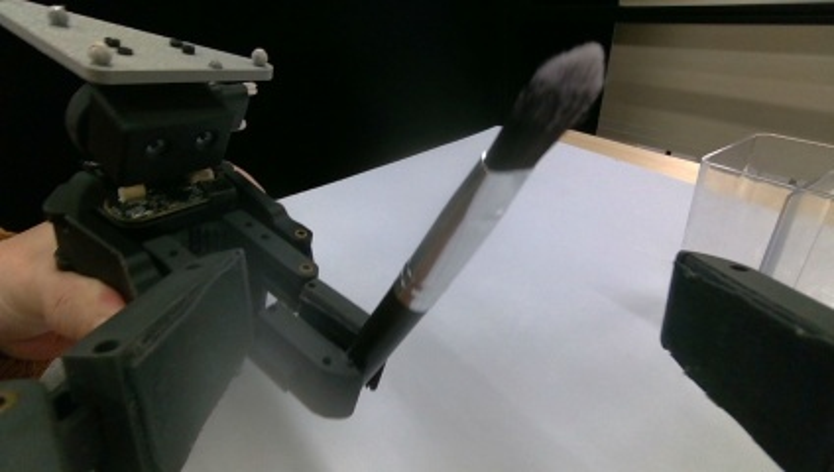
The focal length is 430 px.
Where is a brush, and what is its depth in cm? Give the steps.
Position in the image: (476, 205)
Edges: (455, 192), (495, 223)
Apparent span = sqrt((495 - 455)**2 + (223 - 192)**2) = 51 px
Real span ~ 1.1 cm
Depth = focal length * real span / apparent span = 430 * 1.1 / 51 = 9.3 cm
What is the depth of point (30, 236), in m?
0.170
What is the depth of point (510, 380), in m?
0.239
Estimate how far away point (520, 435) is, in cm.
21.1
